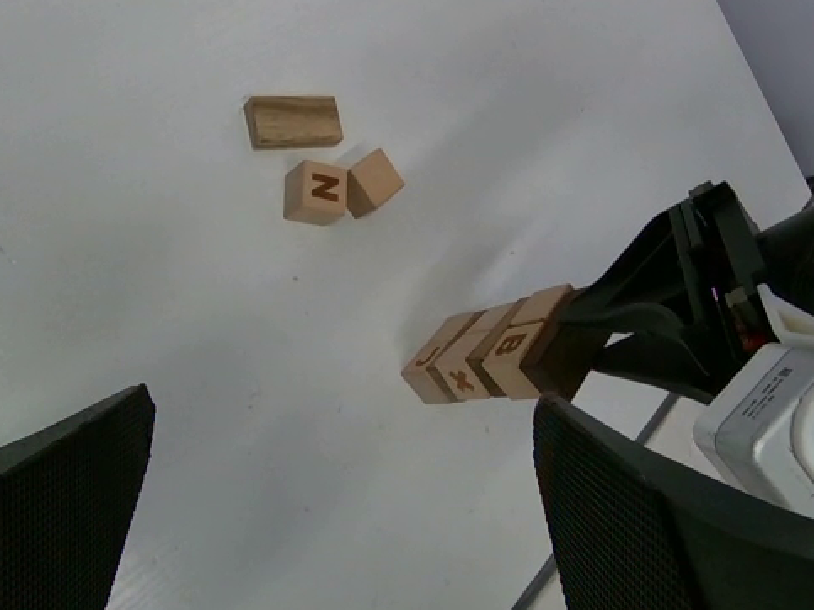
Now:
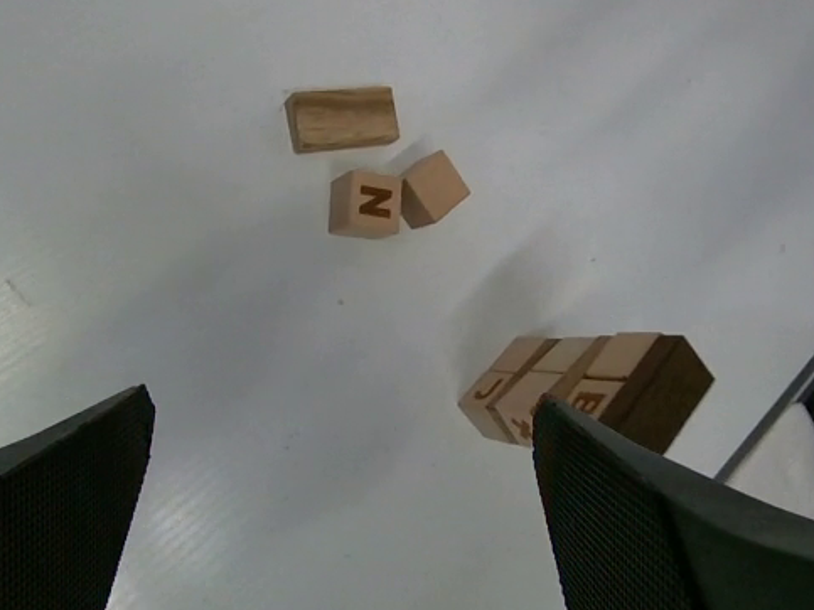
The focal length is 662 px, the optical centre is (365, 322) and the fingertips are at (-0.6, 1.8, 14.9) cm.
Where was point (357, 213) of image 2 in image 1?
[309, 197]
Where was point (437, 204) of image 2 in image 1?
[377, 193]
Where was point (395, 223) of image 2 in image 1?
[342, 206]
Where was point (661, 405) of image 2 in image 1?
[576, 340]
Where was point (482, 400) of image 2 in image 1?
[423, 365]
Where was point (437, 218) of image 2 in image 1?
[377, 205]
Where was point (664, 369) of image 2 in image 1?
[575, 309]
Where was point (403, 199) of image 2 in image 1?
[349, 187]
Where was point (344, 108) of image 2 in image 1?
[296, 111]
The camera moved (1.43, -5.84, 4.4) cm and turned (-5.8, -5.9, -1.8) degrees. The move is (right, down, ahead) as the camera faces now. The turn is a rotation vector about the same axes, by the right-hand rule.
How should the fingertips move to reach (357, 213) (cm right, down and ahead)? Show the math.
In image 1: (309, 197)
Lens distortion: small
With the camera's turn undone = (309, 197) rotated by (5.8, 5.9, 1.8) degrees = (382, 126)
Disparity in y = 126 - 213 = -87 px
Pixels from centre = 126 - 322 = -196 px
Depth = (focal length · move down - pixels from centre · move ahead) / disparity = (662 · (-5.84) - (-196) · 4.4) / (-87) = (-3866.08 - (-862.4)) / (-87) = -3003.68 / (-87) = 34.5 cm
Right of the camera = (x - centre x) · depth / focal length = (357 - 365) · 34.5 / 662 = -0.4 cm
Down from the camera = (y - centre y) · depth / focal length = (213 - 322) · 34.5 / 662 = -5.7 cm
From the fingertips = (right, down, depth) - fingertips = (-0.4, -5.7, 34.5) - (-0.6, 1.8, 14.9) = (0.2, -7.5, 19.6) cm
Between the fingers? no
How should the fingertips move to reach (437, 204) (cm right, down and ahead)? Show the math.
In image 1: (377, 193)
Lens distortion: small
With the camera's turn undone = (377, 193) rotated by (5.8, 5.9, 1.8) degrees = (452, 122)
Disparity in y = 122 - 204 = -82 px
Pixels from centre = 122 - 322 = -200 px
Depth = (focal length · move down - pixels from centre · move ahead) / disparity = (662 · (-5.84) - (-200) · 4.4) / (-82) = (-3866.08 - (-880)) / (-82) = -2986.08 / (-82) = 36.4 cm
Right of the camera = (x - centre x) · depth / focal length = (437 - 365) · 36.4 / 662 = 4.0 cm
Down from the camera = (y - centre y) · depth / focal length = (204 - 322) · 36.4 / 662 = -6.5 cm
From the fingertips = (right, down, depth) - fingertips = (4.0, -6.5, 36.4) - (-0.6, 1.8, 14.9) = (4.6, -8.3, 21.5) cm
Between the fingers? no
